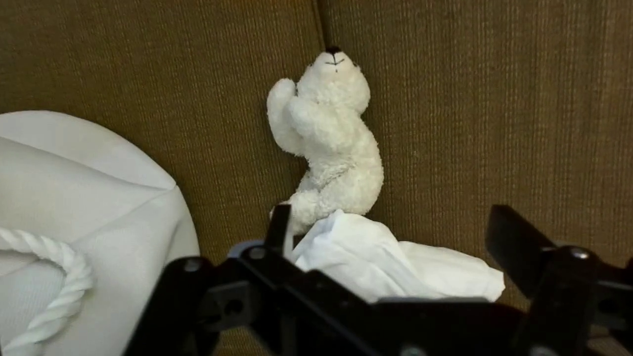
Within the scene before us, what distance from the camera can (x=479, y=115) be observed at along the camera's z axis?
1.141 ft

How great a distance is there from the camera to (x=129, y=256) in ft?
0.98

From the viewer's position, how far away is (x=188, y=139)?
0.40 m

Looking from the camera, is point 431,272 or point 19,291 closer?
point 19,291

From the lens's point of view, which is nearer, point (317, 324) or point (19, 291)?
point (317, 324)

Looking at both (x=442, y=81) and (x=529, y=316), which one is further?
(x=442, y=81)

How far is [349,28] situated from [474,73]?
127mm

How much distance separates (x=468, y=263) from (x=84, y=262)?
12.87 inches

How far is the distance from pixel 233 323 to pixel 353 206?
9.48 inches

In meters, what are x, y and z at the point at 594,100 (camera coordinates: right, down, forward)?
(0.247, -0.071, 0.325)

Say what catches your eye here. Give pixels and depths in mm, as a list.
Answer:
- white folded cloth (386,256): 338 mm

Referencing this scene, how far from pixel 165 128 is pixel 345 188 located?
21.5 centimetres

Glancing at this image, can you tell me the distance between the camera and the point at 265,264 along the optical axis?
0.11m

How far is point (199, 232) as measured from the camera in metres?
0.42

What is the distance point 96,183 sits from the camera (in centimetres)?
32.6

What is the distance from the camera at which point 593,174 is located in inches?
13.30

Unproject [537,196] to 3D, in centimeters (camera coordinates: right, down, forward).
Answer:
(21.2, 1.6, 35.2)

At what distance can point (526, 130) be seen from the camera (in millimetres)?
342
